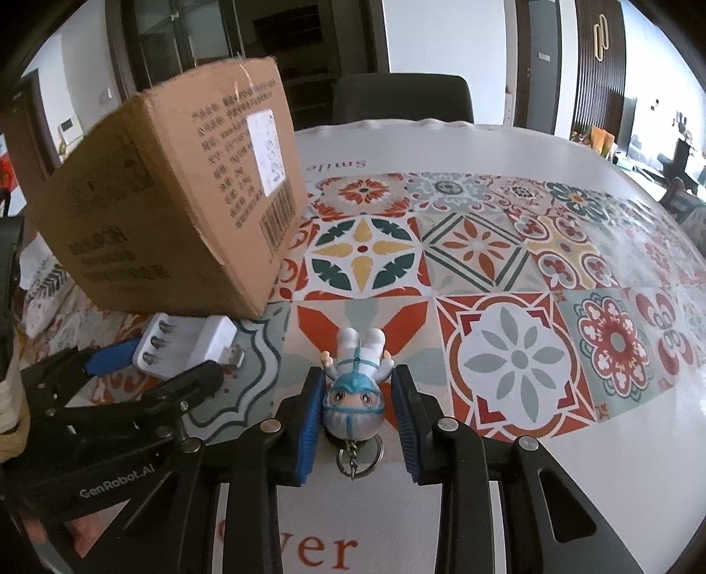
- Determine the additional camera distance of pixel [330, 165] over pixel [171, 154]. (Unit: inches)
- about 9.7 inches
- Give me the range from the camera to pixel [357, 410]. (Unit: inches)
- about 3.7 inches
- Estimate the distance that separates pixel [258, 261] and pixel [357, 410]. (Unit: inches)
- about 4.4 inches
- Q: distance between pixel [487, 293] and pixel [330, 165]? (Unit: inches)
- about 10.6 inches
